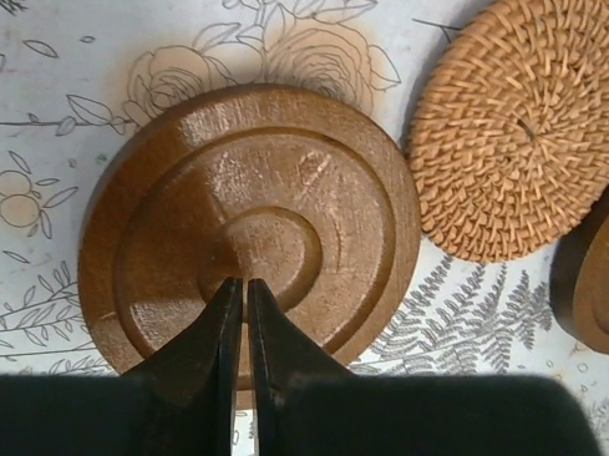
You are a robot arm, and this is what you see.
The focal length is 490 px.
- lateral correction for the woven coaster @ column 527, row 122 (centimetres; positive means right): 9.5
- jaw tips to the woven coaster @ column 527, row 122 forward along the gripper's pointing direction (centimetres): 4.8
